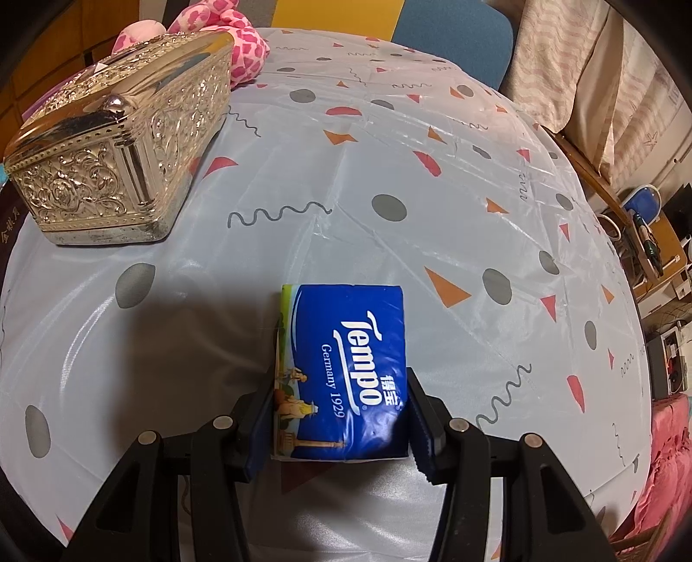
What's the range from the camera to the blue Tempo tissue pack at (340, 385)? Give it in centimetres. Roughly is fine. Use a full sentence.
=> Seen from the camera, the blue Tempo tissue pack at (340, 385) lies at a depth of 9 centimetres.
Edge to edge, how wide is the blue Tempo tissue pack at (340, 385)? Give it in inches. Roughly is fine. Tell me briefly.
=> The blue Tempo tissue pack at (340, 385) measures 2 inches across.
